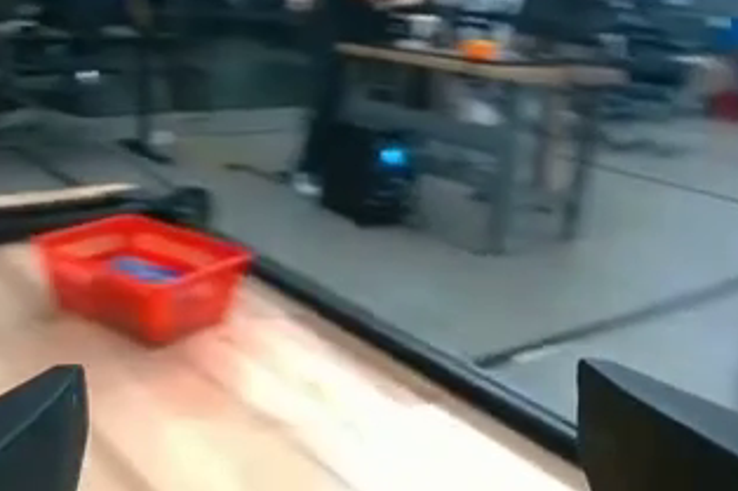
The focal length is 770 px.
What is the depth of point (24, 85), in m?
4.563
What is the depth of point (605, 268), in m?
3.408
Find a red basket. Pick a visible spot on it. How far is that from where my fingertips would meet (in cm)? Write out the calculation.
Where the fingertips would meet: at (349, 404), depth ~ 10.9 cm
Red basket: at (156, 311), depth ~ 57.7 cm
Forward = object depth - fingertip depth = 57.7 - 10.9 = 46.8 cm
Right of the fingertips ~ -9.9 cm
Down from the fingertips ~ 1.0 cm
Distance = sqrt(forward**2 + right**2 + down**2) = sqrt(46.8**2 + (-9.9)**2 + 1.0**2) = 47.8 cm
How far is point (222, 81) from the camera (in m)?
5.111
